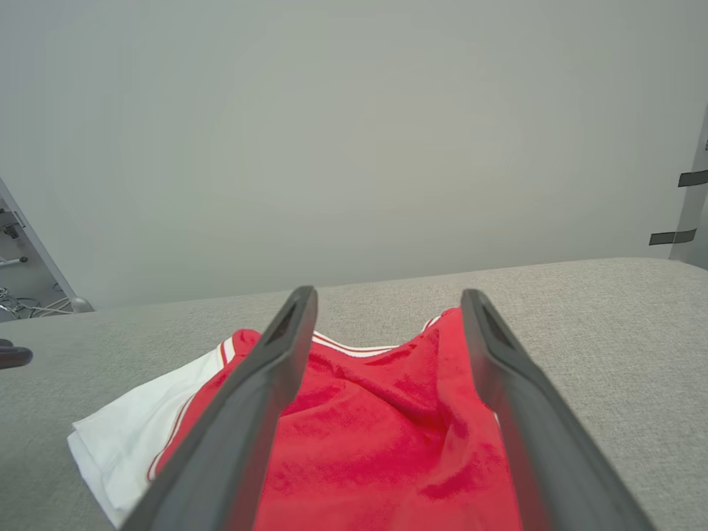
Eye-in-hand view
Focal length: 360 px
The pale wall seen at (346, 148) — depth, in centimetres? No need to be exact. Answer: About 55 cm.
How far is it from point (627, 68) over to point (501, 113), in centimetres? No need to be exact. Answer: approx 16 cm
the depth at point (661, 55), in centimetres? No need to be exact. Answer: Point (661, 55) sits about 41 cm away.
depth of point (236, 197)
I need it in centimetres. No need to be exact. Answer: About 62 cm.
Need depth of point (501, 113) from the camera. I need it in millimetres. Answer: 479 mm from the camera.
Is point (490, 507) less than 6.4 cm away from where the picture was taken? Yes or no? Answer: No.
